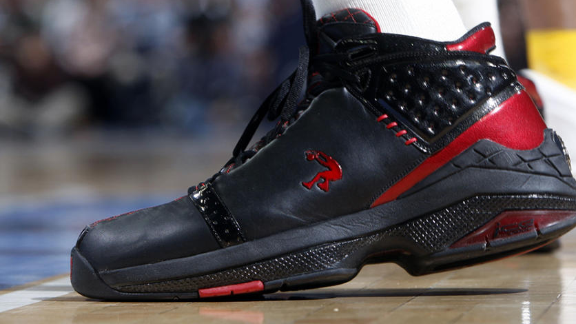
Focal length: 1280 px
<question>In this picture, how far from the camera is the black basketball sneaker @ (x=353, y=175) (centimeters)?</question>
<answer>95.8 cm</answer>
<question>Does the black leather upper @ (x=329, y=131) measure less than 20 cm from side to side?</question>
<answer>yes</answer>
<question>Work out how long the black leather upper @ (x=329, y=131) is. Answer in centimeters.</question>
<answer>33.0 cm</answer>
